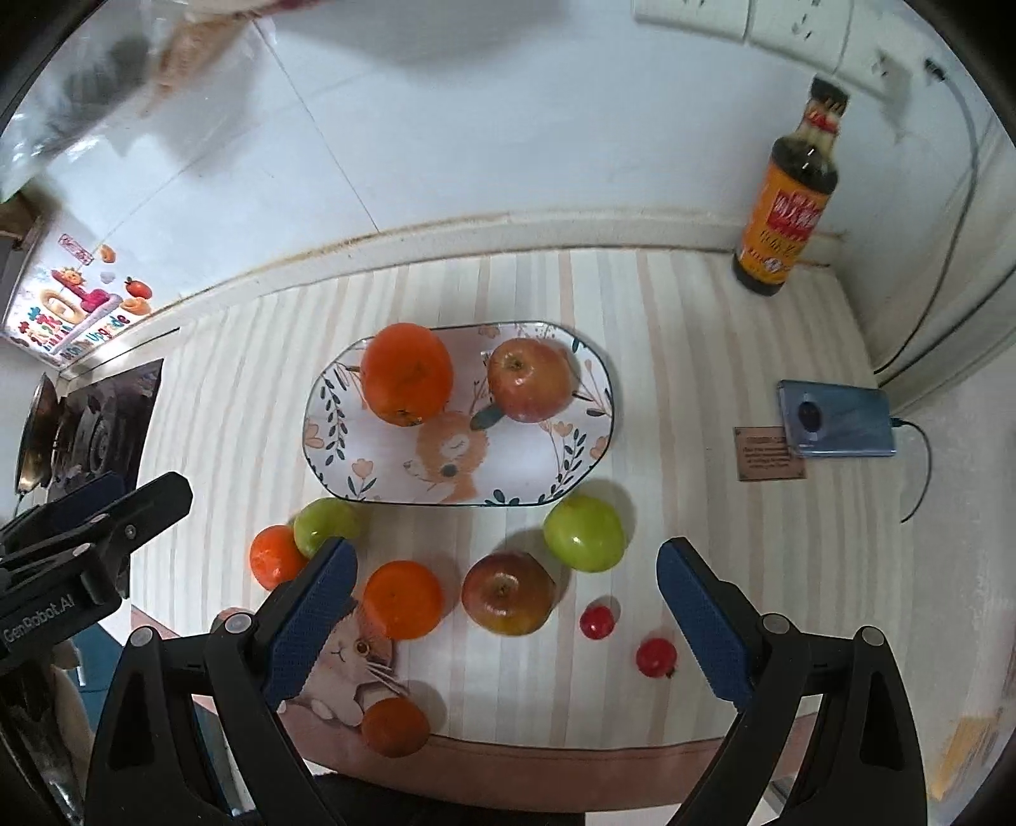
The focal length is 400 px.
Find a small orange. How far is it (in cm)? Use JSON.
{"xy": [274, 553], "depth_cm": 28.3}
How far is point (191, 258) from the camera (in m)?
0.361
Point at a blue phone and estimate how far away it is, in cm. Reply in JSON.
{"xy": [837, 419], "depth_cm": 27.7}
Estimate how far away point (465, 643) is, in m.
0.284
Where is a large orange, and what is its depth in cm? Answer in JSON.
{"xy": [406, 372], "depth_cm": 27.9}
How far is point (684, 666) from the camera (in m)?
0.250
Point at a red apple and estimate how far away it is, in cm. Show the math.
Location: (531, 380)
Opposite edges: (487, 380), (576, 380)
Size in pixels = 576 − 487 = 89 px
Real size ≈ 6.7 cm
Depth = focal length × real size / size in pixels = 400 × 6.7 / 89 = 30.1 cm
